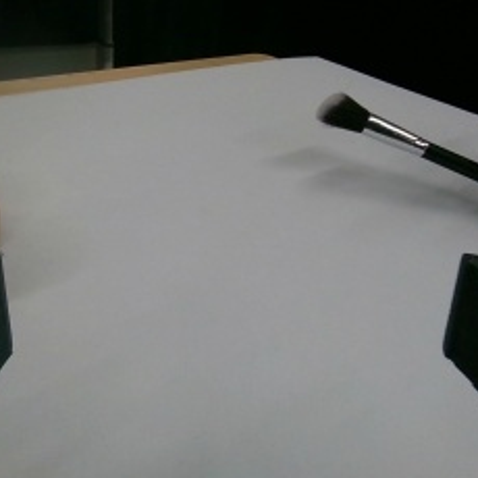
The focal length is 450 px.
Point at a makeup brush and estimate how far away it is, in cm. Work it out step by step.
Location: (343, 115)
Opposite edges: (323, 104), (470, 160)
Span in pixels = √((470 - 323)² + (160 - 104)²) = 157 px
Real span ≈ 11.1 cm
Depth = focal length · real span / span in pixels = 450 · 11.1 / 157 = 31.8 cm
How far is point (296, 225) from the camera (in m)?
0.290
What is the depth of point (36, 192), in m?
0.287
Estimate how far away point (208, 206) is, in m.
0.295
